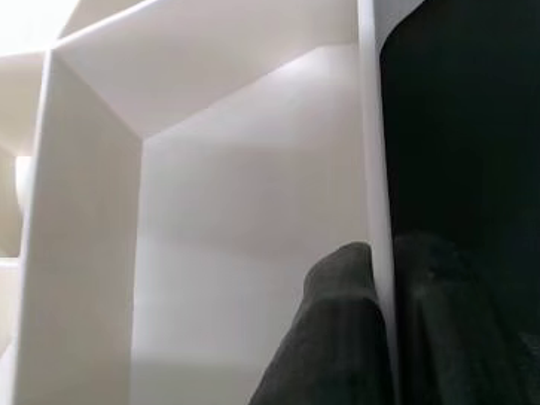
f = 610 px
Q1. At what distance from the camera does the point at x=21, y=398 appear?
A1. The picture puts the point at x=21, y=398 at a depth of 82 mm.

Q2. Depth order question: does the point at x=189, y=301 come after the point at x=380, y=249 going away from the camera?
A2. Yes.

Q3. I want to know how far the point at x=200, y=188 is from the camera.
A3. The point at x=200, y=188 sits 125 mm from the camera.

